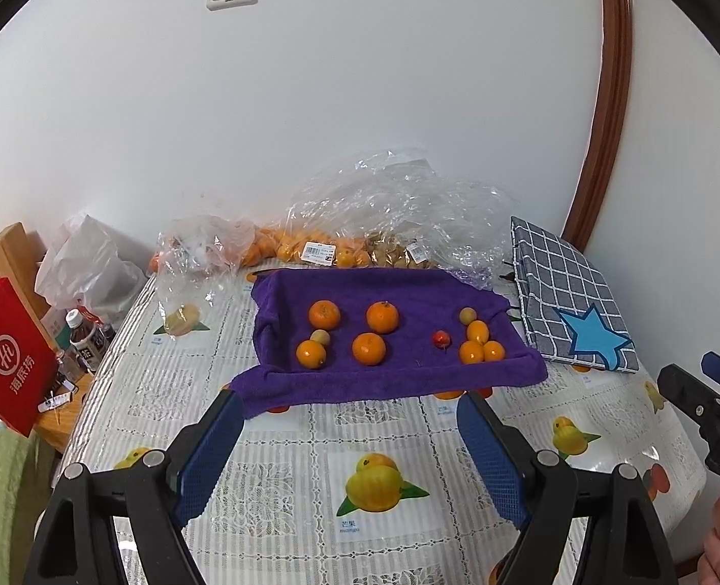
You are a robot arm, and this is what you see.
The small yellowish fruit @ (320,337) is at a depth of thirty-eight centimetres.
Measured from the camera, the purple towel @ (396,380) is thirty-two centimetres away.
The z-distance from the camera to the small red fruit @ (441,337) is forty centimetres.
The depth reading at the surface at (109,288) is forty-seven centimetres.
